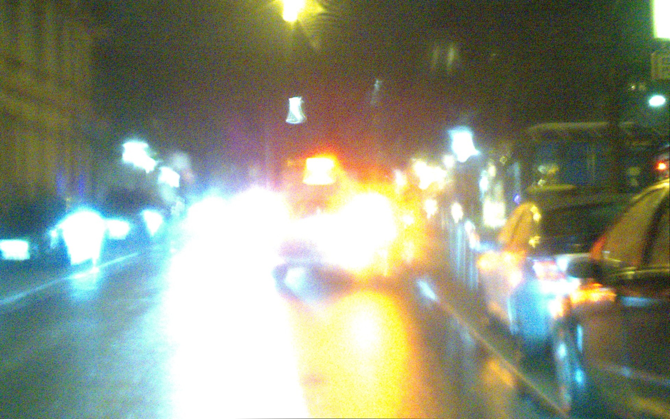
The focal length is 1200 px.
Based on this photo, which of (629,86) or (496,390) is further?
(629,86)

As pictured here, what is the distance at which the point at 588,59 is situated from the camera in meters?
30.2

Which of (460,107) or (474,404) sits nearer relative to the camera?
(474,404)

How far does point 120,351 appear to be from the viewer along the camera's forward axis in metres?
11.1

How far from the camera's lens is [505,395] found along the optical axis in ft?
29.5

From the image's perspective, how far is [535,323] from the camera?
383 inches

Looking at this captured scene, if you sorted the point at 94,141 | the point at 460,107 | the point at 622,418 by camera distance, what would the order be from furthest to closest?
1. the point at 460,107
2. the point at 94,141
3. the point at 622,418

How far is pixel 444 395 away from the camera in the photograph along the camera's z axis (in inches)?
361

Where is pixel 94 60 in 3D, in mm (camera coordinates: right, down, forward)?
(-9585, -5776, 48116)

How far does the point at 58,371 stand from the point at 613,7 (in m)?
24.0

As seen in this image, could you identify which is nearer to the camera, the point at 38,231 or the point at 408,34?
the point at 38,231

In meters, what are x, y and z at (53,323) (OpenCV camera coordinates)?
(-3.15, 1.33, 13.48)

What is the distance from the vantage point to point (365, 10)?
62.2m

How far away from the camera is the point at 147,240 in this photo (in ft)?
111

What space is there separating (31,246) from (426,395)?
15.5m

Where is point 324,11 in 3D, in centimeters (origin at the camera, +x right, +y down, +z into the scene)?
(-42, -1013, 6293)

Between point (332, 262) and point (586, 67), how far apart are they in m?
15.3

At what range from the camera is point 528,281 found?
383 inches

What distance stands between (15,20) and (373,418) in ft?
101

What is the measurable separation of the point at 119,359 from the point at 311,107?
50878mm

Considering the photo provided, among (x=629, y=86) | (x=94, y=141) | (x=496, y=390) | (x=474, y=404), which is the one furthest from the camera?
(x=94, y=141)

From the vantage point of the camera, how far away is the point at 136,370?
33.0 feet

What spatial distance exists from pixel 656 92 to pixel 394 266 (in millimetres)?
4690
